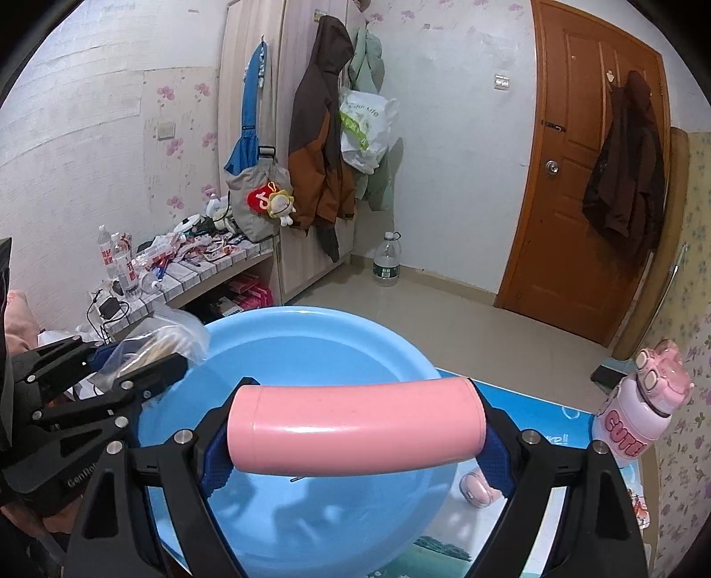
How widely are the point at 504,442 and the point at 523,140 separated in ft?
4.981

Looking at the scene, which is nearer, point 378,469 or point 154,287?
point 378,469

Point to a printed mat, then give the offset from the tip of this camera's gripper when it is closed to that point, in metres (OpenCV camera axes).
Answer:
(547, 427), offset (0.241, 0.119, 0.127)

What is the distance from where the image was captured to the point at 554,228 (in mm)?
1124

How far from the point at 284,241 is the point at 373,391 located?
114.7 centimetres

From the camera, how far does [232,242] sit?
3.285ft

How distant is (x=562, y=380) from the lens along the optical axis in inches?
39.58

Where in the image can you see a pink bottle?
(640,409)

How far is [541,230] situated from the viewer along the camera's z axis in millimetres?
1169

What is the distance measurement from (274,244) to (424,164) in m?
0.926

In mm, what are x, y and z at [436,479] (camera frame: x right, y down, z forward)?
(48, 104, 133)

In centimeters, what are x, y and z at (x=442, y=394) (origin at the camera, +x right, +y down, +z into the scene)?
(3.0, 3.1, 8.8)

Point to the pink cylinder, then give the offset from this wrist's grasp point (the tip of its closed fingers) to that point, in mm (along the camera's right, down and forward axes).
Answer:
(356, 427), offset (-1, 2, -50)

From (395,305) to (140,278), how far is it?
1213 millimetres

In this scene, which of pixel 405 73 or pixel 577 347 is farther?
pixel 577 347

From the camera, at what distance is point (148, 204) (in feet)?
2.810

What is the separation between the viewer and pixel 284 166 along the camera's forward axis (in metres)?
0.944

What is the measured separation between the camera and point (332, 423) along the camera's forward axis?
79 mm

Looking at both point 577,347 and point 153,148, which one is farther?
point 577,347

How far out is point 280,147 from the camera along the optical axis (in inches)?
35.51
